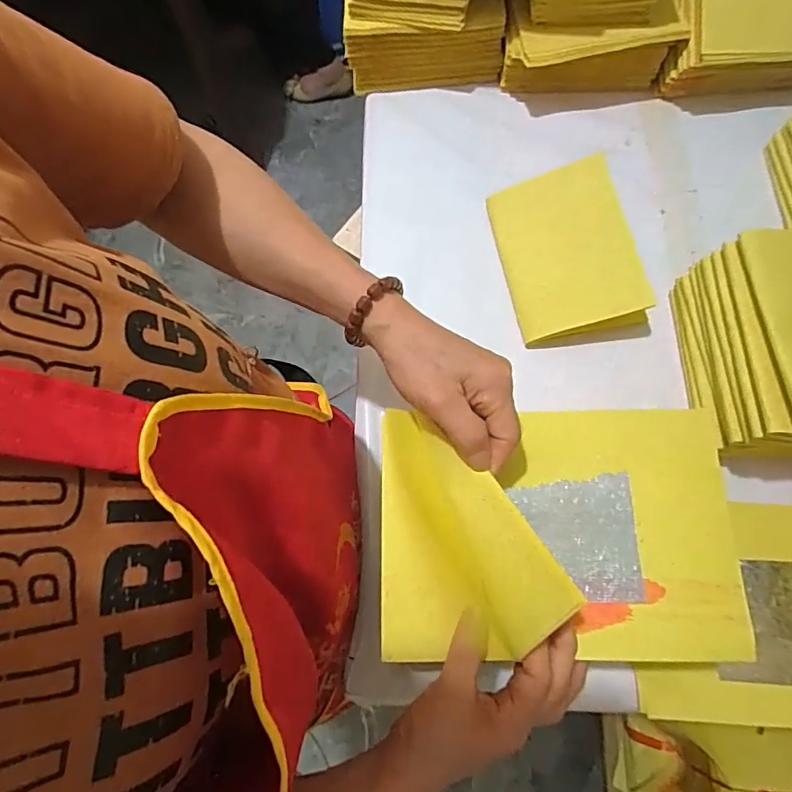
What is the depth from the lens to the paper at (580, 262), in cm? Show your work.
Opposite edges: (542, 173), (595, 332)
Real span across the line of sight ≈ 15.3 cm
Span in pixels = √((595 - 542)² + (332 - 173)²) = 168 px
Focal length ≈ 500 px
Distance from the camera = focal length × real span / span in pixels = 500 × 15.3 / 168 = 45.5 cm
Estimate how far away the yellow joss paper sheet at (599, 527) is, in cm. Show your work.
Opposite edges: (380, 539), (734, 539)
Real span across the line of sight ≈ 21.5 cm
Span in pixels = 734 - 380 = 354 px
Distance from the camera = focal length × real span / span in pixels = 500 × 21.5 / 354 = 30.4 cm
